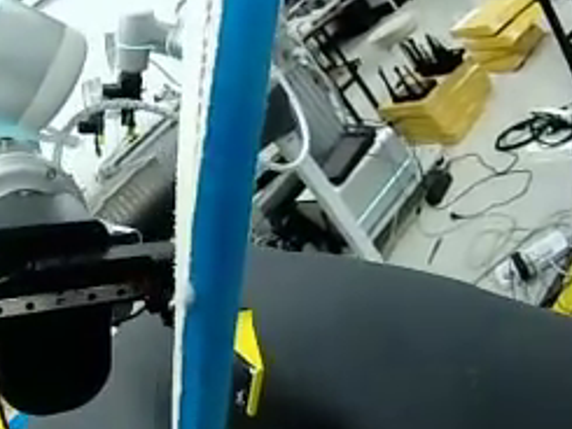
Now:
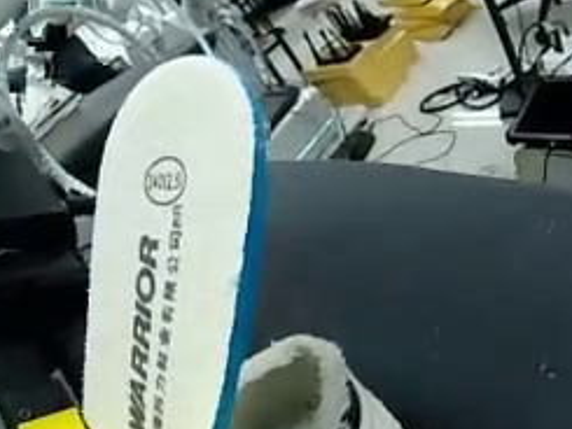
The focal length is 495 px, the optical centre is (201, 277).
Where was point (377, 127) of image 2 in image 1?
[453, 166]
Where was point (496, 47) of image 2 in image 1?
[567, 79]
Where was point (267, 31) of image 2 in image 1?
[342, 63]
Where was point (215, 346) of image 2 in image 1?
moved
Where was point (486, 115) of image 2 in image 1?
[561, 151]
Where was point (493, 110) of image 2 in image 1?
[568, 147]
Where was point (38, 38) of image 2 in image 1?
[113, 85]
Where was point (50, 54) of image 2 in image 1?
[125, 101]
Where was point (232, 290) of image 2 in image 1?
moved
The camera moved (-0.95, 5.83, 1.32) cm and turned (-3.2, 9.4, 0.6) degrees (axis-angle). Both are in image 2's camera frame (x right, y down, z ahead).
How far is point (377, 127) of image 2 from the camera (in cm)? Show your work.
In image 1: (453, 166)
Lens distortion: too large to triangulate
Depth ≈ 191.4 cm
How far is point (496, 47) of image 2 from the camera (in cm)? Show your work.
In image 1: (567, 79)
Lens distortion: too large to triangulate
Depth ≈ 174.6 cm
